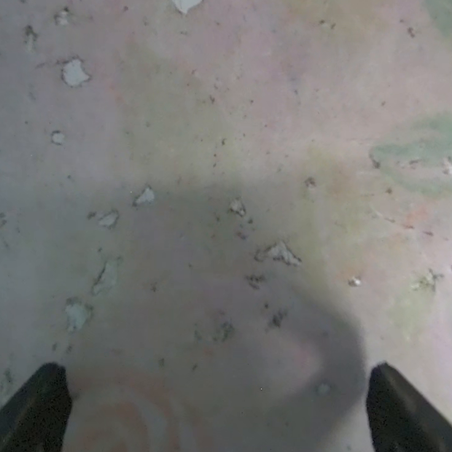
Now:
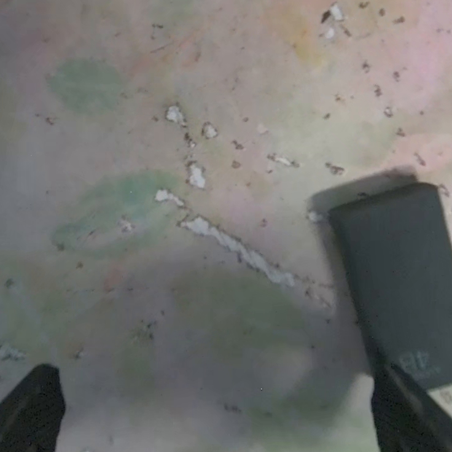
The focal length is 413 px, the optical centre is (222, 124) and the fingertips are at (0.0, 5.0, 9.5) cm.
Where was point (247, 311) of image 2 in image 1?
out of view
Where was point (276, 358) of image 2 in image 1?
out of view
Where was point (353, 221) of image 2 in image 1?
out of view
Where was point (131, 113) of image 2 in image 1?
out of view
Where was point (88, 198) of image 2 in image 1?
[421, 126]
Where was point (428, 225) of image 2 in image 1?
out of view
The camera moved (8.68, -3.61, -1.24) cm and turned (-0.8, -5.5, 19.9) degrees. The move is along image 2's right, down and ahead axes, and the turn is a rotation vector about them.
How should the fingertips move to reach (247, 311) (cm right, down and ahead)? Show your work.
Match in image 1: out of view, so can't triangulate
Depth by eye: about 10.5 cm
Right of the camera: about 0.6 cm
Down from the camera: about 4.4 cm
From the fingertips = (right, down, depth) - fingertips = (0.6, 4.4, 10.5) - (0.0, 5.0, 9.5) = (0.6, -0.6, 1.0) cm
Would closing now pinch that exact spot? maybe
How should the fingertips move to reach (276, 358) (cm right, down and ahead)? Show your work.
Match in image 1: out of view, so can't triangulate
Depth by eye: about 10.5 cm
Right of the camera: about 1.4 cm
Down from the camera: about 5.6 cm
From the fingertips = (right, down, depth) - fingertips = (1.4, 5.6, 10.5) - (0.0, 5.0, 9.5) = (1.4, 0.6, 1.0) cm
Would closing now pinch that exact spot? maybe
